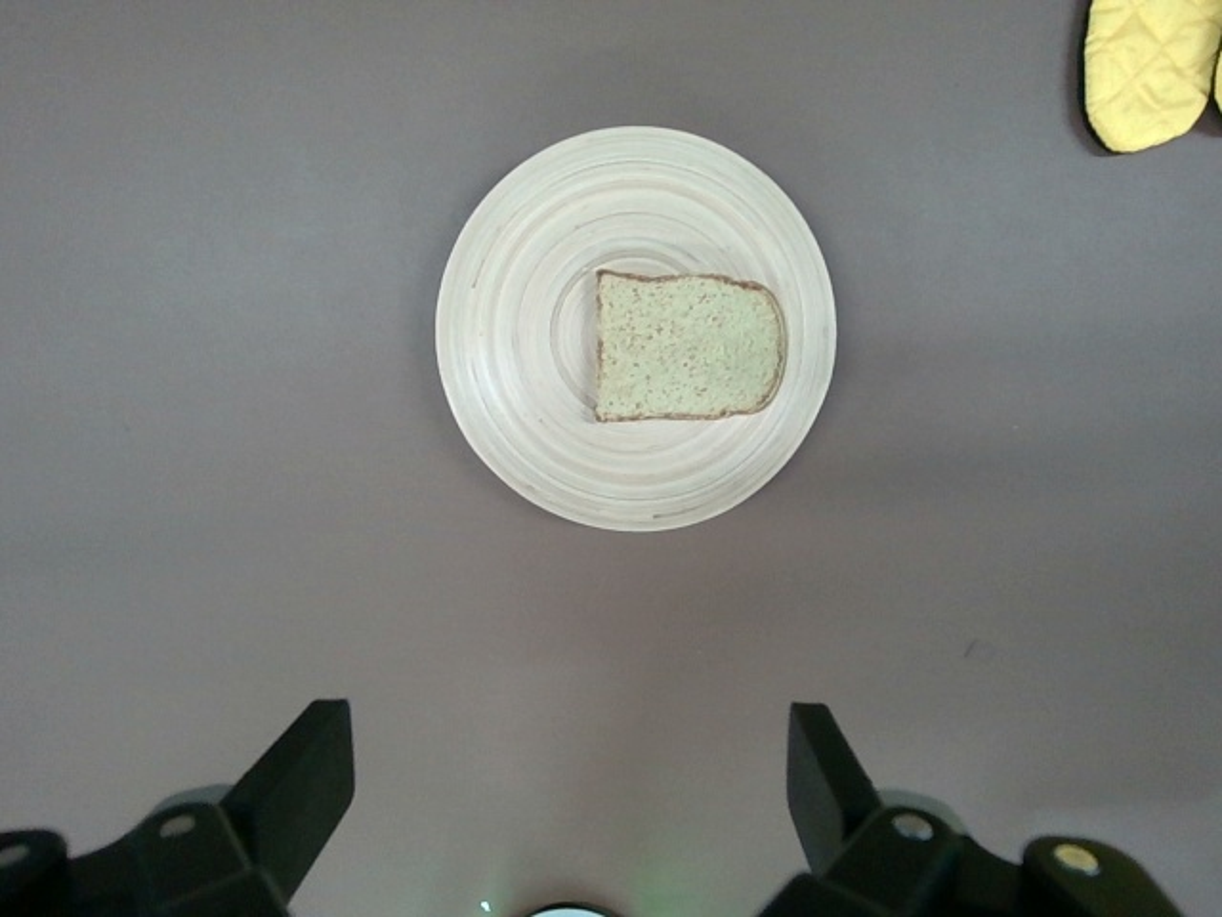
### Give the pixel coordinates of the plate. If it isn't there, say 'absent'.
518,383

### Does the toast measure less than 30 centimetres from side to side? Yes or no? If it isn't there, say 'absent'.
Yes.

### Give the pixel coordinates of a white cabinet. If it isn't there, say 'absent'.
absent

